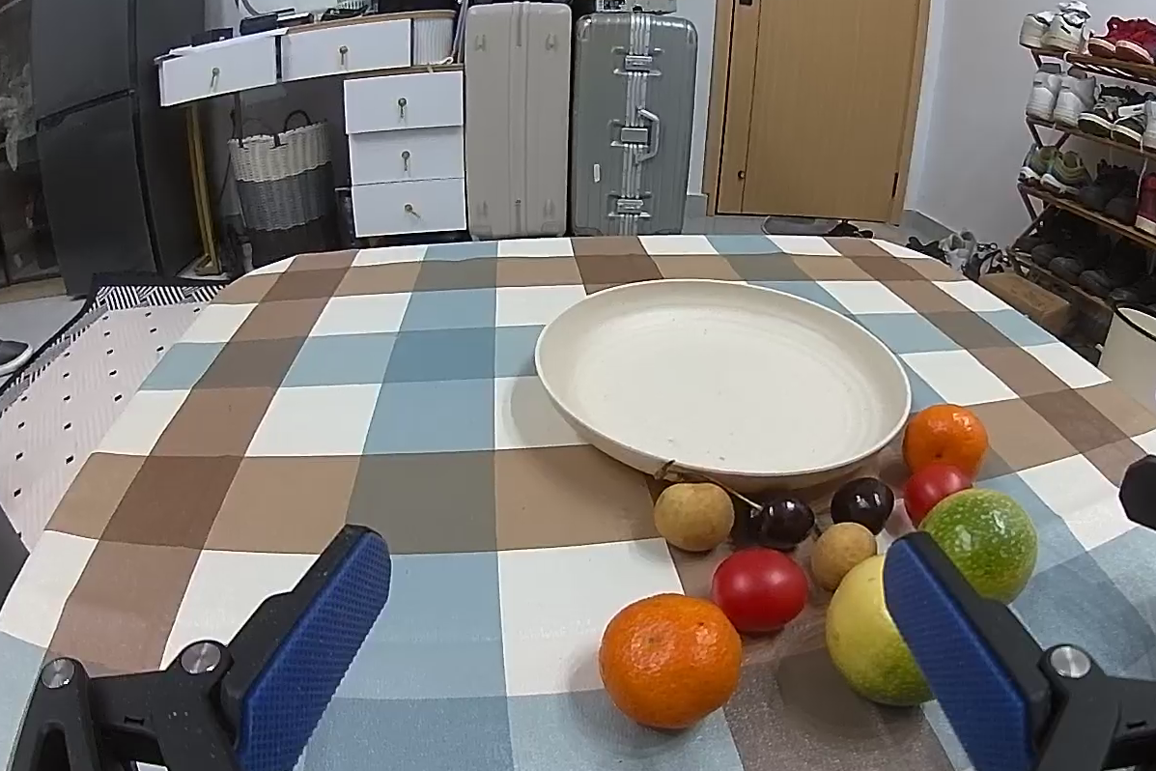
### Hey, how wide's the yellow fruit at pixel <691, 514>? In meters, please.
0.036 m.

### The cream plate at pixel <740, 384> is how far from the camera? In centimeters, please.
38.6 cm.

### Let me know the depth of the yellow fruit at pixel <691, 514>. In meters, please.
0.249 m.

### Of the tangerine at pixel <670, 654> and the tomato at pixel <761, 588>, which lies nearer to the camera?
The tangerine.

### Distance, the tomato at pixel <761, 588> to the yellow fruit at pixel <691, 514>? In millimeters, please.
48 mm.

